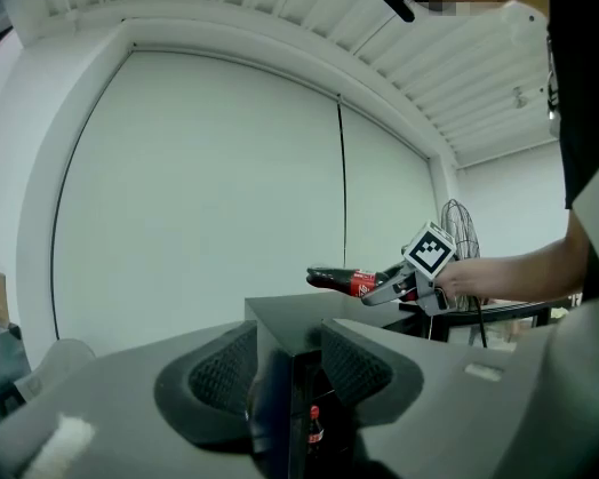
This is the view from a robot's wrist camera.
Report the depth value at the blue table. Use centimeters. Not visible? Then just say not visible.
not visible
Quick one: depth of the point at x=190, y=127? Use centimeters.
73.3 cm
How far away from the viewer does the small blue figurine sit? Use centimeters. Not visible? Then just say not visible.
not visible
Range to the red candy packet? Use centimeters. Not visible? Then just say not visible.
not visible
Distance from camera: which is greater, the point at x=400, y=222 or the point at x=324, y=110?
the point at x=400, y=222
Locate a held bottle and estimate the distance from the camera (centimeters). Not visible? Then just say not visible.
x=343, y=281, 38.2 cm
